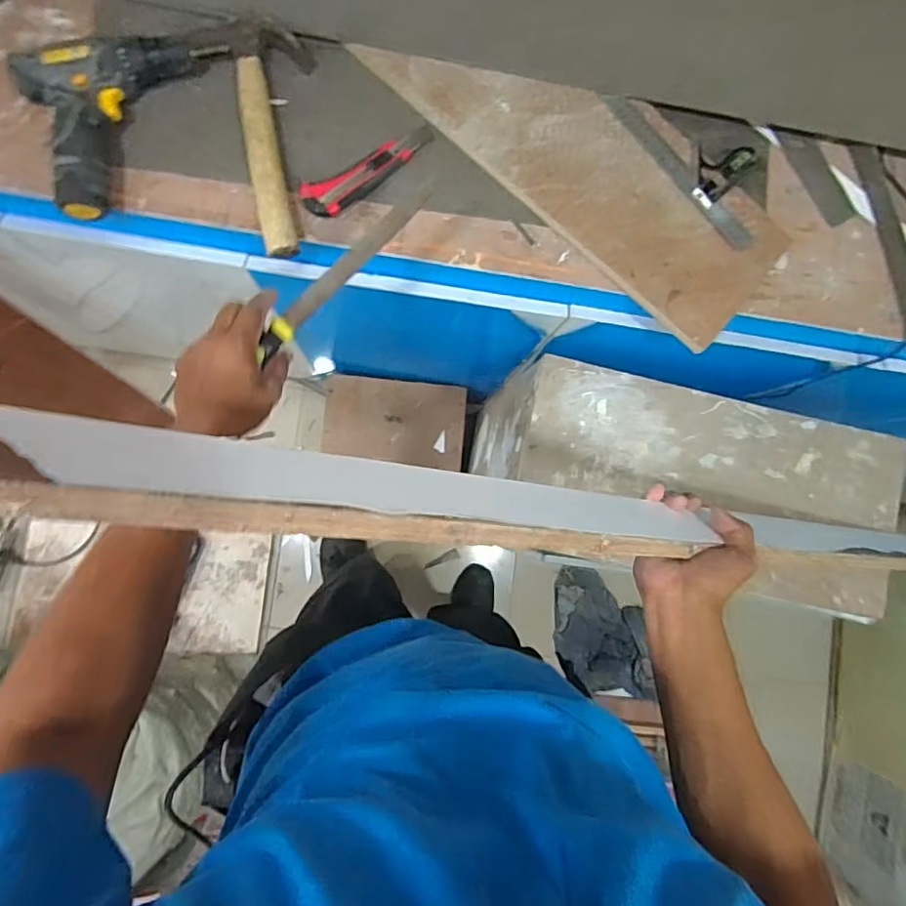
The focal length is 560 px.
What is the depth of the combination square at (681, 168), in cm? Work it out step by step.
Opposite edges: (615, 97), (750, 246)
True size: about 25.0 cm
Apparent size = sqrt((750 - 615)^2 + (246 - 97)^2) = 201 px
Distance = focal length * true size / apparent size = 560 * 25.0 / 201 = 69.7 cm
